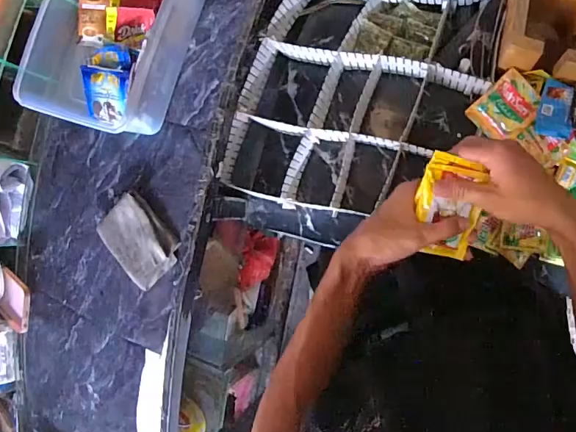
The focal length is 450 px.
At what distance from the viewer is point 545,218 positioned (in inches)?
14.85

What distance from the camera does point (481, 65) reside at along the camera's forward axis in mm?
576

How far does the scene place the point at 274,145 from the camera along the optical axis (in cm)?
71.2

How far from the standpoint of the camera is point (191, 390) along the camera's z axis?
3.701 ft

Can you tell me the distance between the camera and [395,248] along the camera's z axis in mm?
443

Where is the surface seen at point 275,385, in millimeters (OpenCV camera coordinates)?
(-20, 173, 444)

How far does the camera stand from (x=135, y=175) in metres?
0.591

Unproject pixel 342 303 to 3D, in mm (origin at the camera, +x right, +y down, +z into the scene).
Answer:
(54, 91, 460)

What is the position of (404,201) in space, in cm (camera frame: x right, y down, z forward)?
(12.1, -1.4, 46.2)

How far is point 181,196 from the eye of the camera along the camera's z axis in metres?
0.565

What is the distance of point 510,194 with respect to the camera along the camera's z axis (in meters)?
0.393

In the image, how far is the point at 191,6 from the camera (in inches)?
20.92
